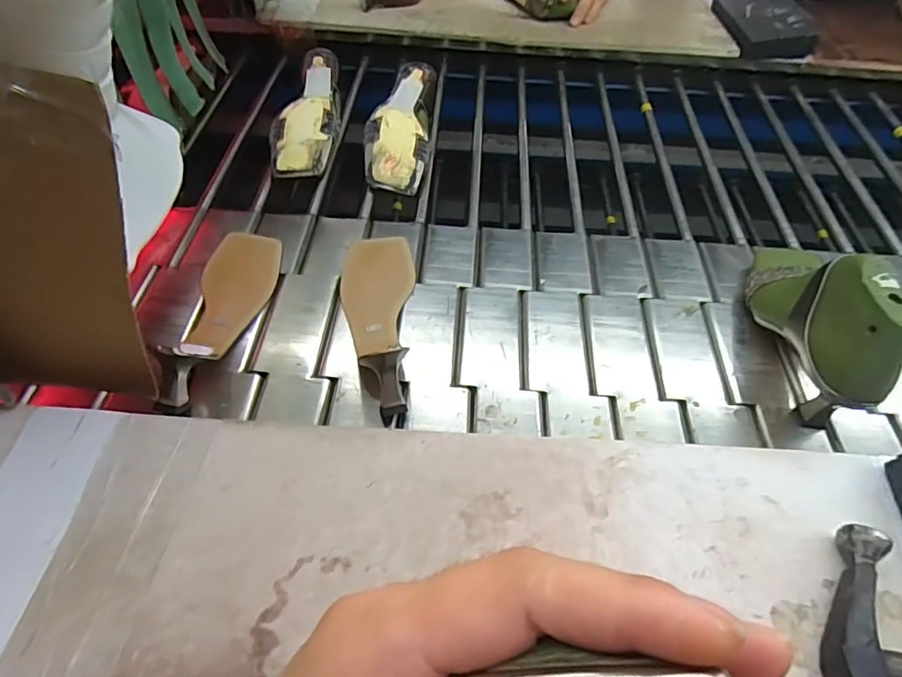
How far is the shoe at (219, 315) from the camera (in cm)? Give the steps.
Edges: (265, 236), (161, 409)
True span across the line of sight ≈ 19.0 cm
Apparent span = √((265 − 161)² + (409 − 236)²) = 202 px
Focal length ≈ 540 px
Distance from the camera = focal length × true span ÷ apparent span = 540 × 19.0 ÷ 202 = 50.8 cm
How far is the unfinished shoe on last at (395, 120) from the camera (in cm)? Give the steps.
Edges: (409, 62), (395, 193)
True span across the line of sight ≈ 17.1 cm
Apparent span = √((409 − 395)² + (193 − 62)²) = 132 px
Distance from the camera = focal length × true span ÷ apparent span = 540 × 17.1 ÷ 132 = 70.0 cm
